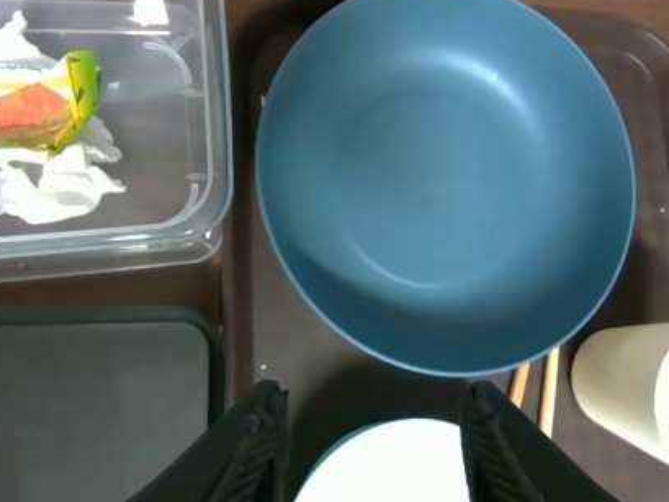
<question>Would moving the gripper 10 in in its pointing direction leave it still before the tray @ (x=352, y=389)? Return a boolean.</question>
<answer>False</answer>
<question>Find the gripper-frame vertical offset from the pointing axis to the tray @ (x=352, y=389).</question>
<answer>5.3 in down</answer>
